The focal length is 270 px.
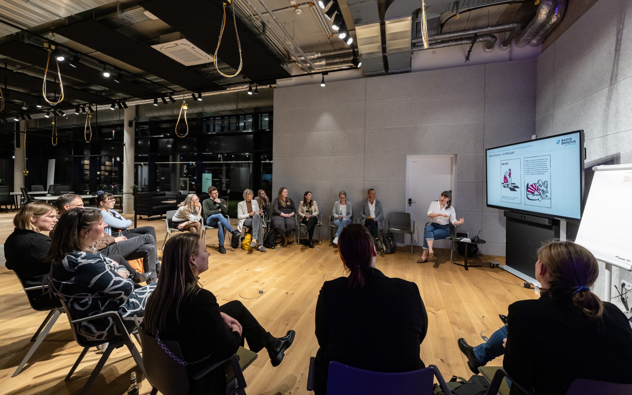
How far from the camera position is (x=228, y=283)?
143 inches

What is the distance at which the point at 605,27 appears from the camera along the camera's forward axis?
3.07 metres

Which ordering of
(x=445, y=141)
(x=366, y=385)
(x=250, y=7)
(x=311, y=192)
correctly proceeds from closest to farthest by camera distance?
(x=366, y=385)
(x=250, y=7)
(x=445, y=141)
(x=311, y=192)

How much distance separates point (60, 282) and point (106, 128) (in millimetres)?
12265

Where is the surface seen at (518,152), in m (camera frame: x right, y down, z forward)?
(3.00, -0.67, 3.99)

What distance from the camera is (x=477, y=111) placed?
5316mm

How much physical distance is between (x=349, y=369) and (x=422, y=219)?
5.31 m

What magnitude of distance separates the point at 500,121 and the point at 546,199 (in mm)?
2313

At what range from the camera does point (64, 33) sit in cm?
430

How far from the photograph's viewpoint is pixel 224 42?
460 centimetres

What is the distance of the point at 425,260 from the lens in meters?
4.77

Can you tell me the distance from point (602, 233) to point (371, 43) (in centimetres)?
413

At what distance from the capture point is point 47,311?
2605 millimetres

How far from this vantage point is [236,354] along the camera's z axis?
1534 millimetres

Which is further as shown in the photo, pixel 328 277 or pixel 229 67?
pixel 229 67

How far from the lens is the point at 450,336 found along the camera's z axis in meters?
2.44

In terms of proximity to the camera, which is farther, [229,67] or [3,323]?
[229,67]

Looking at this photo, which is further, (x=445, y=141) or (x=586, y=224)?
(x=445, y=141)

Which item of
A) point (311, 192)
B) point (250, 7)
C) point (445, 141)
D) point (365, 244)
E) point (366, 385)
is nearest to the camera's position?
point (366, 385)

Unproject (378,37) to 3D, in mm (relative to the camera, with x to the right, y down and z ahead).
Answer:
(1045, -2687, 4523)

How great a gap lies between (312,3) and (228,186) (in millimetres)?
6422

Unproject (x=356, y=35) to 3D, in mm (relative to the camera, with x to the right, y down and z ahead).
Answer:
(717, -2900, 4801)

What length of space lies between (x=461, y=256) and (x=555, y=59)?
11.6 ft
